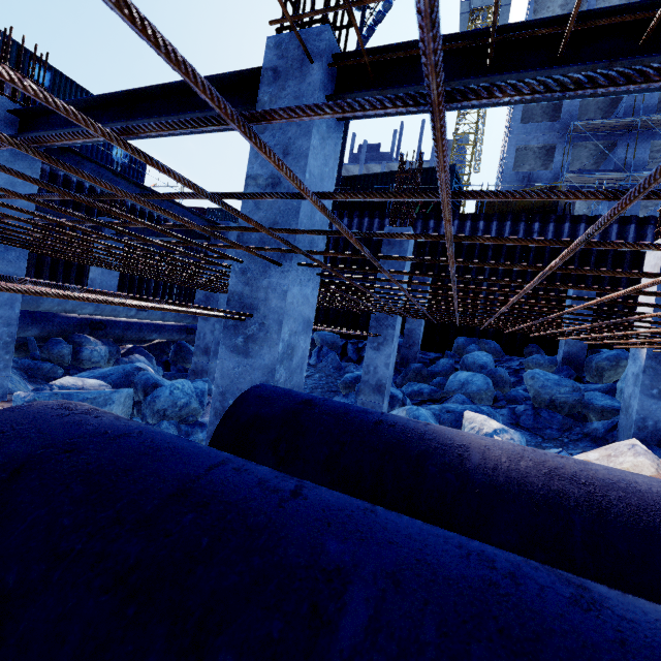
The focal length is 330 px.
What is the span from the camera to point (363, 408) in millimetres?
1478

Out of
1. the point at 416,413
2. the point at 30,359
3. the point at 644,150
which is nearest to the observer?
the point at 416,413

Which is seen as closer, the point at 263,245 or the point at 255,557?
the point at 255,557

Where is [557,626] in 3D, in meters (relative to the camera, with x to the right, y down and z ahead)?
(0.30, 0.39, 0.43)

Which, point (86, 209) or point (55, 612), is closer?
point (55, 612)

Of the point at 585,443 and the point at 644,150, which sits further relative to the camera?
the point at 644,150

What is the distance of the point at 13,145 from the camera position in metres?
1.11

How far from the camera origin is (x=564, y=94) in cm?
59

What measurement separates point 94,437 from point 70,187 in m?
17.9

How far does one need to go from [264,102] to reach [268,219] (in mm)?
1061

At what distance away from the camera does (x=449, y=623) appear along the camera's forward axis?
43 cm

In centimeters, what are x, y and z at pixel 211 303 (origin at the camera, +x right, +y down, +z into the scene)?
(-337, -77, 933)

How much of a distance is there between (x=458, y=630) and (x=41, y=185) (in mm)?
2134

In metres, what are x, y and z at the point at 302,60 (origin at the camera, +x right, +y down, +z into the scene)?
(-0.24, -2.30, 2.81)

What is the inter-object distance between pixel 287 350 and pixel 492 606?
2.54 metres

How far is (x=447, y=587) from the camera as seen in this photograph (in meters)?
0.48

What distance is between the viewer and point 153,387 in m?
5.61

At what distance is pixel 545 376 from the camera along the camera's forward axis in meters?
8.27

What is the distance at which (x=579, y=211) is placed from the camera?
30047mm

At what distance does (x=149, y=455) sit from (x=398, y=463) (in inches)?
31.5

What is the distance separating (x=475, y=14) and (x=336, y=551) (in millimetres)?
58755

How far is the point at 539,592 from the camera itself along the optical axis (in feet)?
1.59

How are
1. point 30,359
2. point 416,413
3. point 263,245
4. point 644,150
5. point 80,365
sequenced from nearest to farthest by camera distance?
point 263,245, point 416,413, point 30,359, point 80,365, point 644,150
